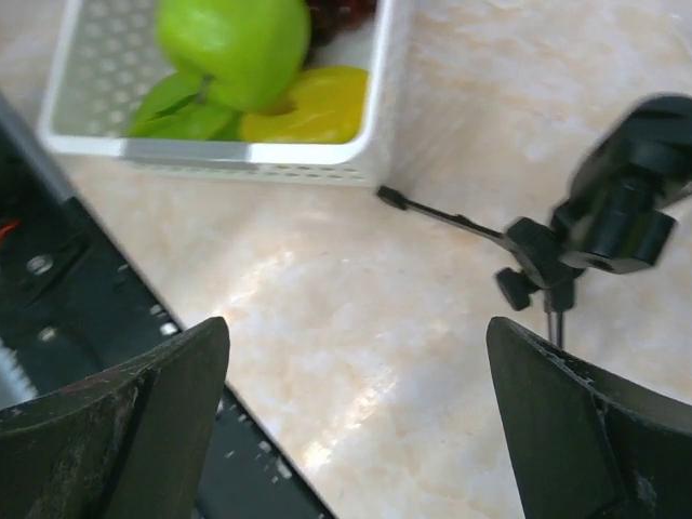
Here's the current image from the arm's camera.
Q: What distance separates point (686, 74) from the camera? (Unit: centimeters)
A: 26.5 centimeters
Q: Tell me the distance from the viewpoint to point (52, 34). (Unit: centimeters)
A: 42.8 centimeters
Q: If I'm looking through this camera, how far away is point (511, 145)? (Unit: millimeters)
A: 288 millimeters
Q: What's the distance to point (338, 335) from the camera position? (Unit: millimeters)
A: 300 millimeters
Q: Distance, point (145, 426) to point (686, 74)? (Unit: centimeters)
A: 32.9 centimeters
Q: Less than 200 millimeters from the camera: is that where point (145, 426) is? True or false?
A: true
